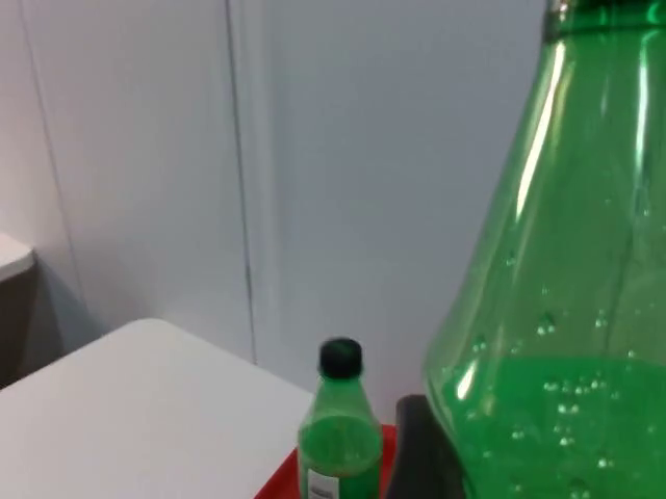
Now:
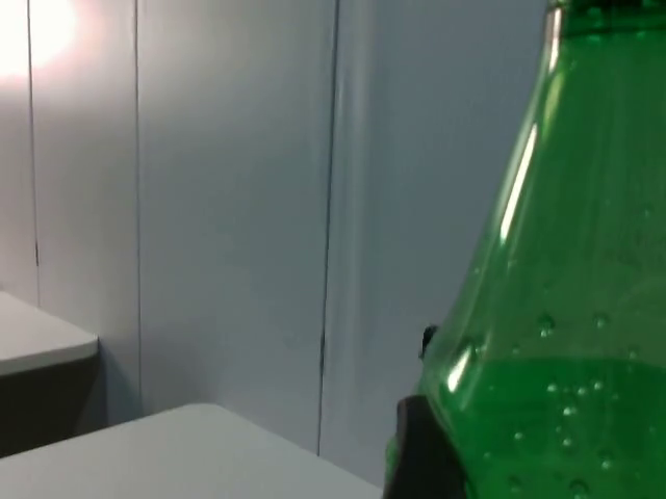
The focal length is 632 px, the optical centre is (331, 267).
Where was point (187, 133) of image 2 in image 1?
[79, 57]
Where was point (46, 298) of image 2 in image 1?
out of view
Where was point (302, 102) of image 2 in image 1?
[194, 41]
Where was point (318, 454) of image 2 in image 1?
[257, 360]
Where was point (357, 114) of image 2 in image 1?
[251, 62]
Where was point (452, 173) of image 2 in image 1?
[347, 131]
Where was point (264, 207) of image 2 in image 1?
[173, 143]
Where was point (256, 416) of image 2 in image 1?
[197, 327]
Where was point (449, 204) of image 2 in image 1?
[346, 160]
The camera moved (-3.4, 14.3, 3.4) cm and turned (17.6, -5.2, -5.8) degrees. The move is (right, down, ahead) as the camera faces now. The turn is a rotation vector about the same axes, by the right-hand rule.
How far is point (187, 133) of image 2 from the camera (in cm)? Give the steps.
Same point in image 1: (79, 57)
Lens distortion: small
Corrected for the turn = (79, 57) rotated by (-17.6, 5.2, 5.8) degrees = (166, 242)
Shift in y = 242 - 133 = 109 px
Pixels from centre = 242 - 267 = -25 px
Depth = (focal length · move down - pixels from centre · move ahead) / shift = (632 · 14.3 - (-25) · 3.4) / 109 = (9037.6 - (-85)) / 109 = 9122.6 / 109 = 83.7 cm
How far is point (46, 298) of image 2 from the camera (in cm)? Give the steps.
Same point in image 1: out of view, so can't triangulate
Depth ≈ 118.9 cm
